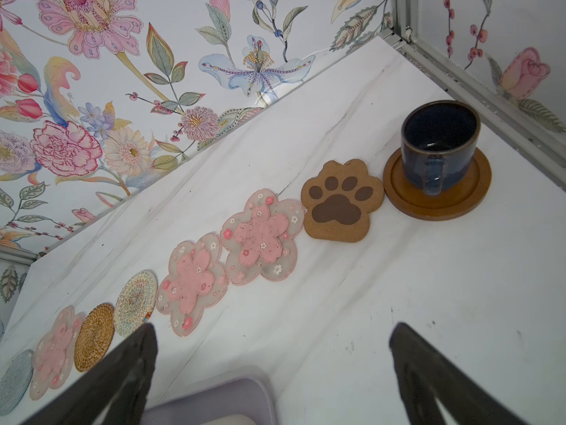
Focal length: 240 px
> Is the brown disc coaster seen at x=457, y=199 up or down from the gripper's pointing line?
You'd move down.
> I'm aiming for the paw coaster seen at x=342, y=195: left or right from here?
The paw coaster seen at x=342, y=195? right.
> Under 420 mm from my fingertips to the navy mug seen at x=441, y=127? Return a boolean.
true
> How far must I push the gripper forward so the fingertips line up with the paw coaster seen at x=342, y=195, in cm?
24.2 cm forward.
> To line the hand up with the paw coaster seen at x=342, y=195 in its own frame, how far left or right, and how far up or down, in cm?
The gripper should go 10.5 cm to the right and 5.8 cm down.
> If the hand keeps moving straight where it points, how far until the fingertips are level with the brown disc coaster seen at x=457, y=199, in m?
0.173 m along the approach axis.
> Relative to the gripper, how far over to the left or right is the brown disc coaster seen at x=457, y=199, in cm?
21.2 cm to the right.
